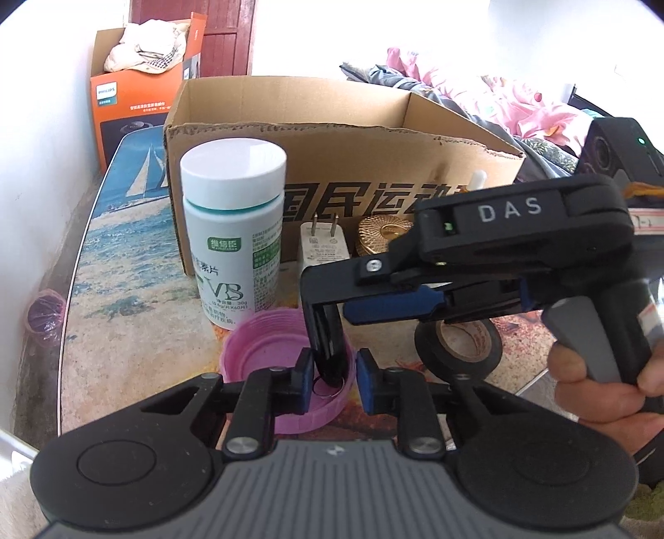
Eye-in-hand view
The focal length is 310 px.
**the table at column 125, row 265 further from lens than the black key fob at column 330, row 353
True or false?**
True.

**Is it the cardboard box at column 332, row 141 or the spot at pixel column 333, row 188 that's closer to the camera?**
cardboard box at column 332, row 141

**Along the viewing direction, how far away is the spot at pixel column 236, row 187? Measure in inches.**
4.8

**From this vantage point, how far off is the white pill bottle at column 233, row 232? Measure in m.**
0.137

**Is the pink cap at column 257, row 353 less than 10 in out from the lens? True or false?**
True.

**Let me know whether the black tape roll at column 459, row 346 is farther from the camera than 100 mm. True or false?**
True.

